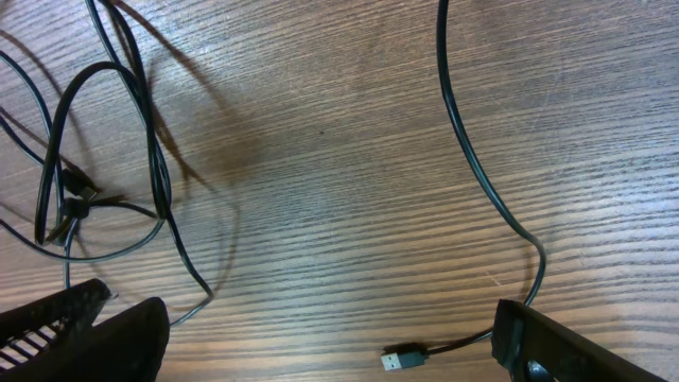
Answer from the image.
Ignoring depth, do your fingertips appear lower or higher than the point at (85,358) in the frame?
Higher.

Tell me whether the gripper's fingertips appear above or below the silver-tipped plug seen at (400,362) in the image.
Above.

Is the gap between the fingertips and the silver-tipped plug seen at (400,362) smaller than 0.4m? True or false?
True.

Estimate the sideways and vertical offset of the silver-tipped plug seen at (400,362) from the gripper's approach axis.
Right 0.046m; down 0.147m.

